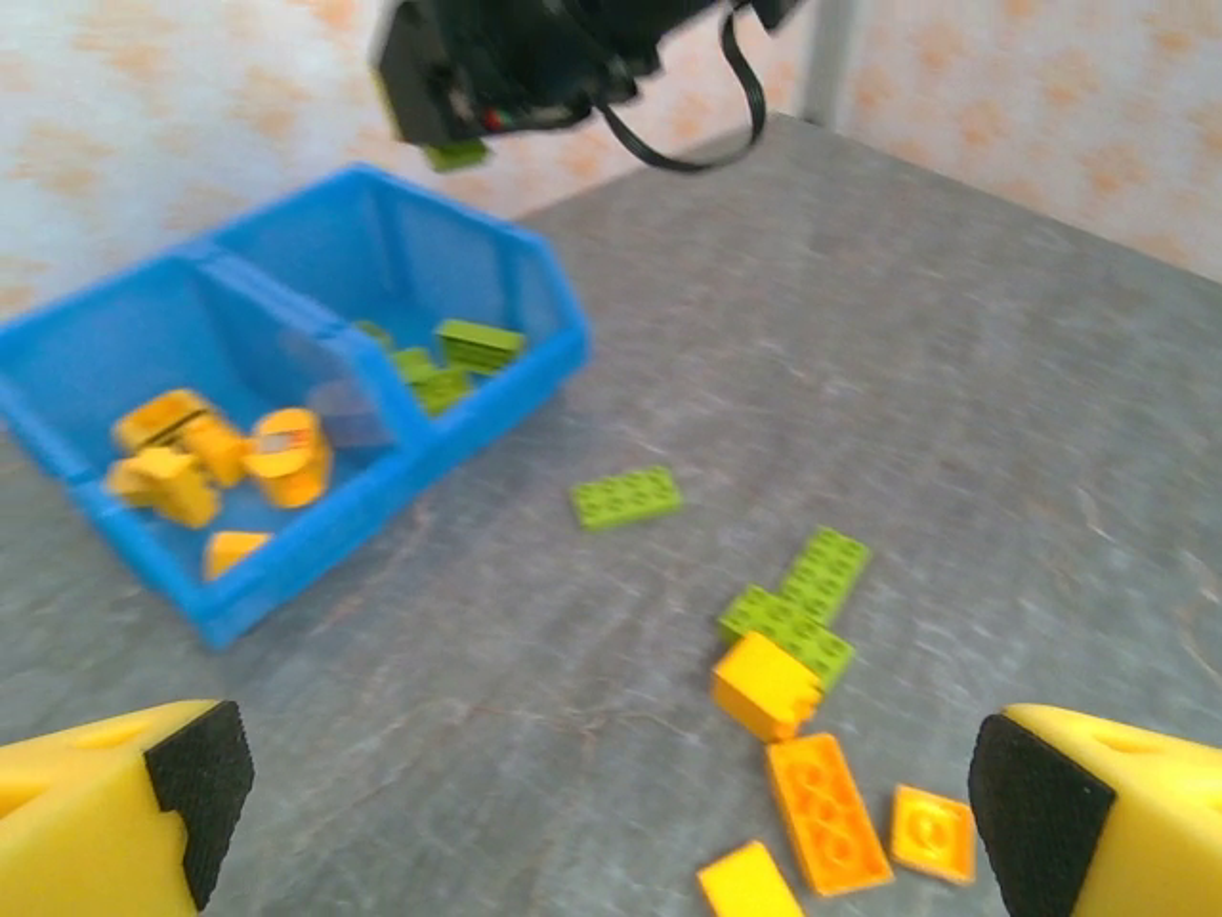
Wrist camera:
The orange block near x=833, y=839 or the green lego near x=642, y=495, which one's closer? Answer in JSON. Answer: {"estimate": "orange block"}
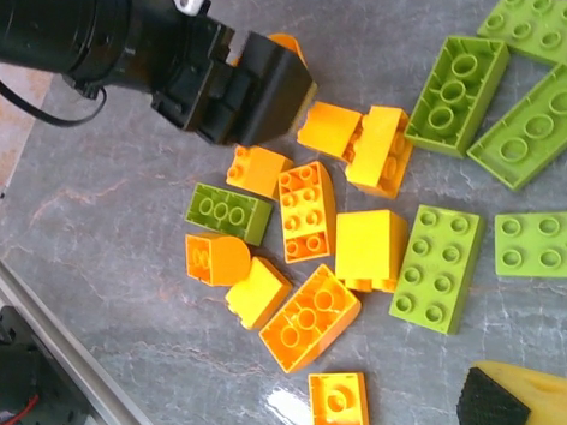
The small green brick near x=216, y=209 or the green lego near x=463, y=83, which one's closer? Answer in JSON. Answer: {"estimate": "green lego"}
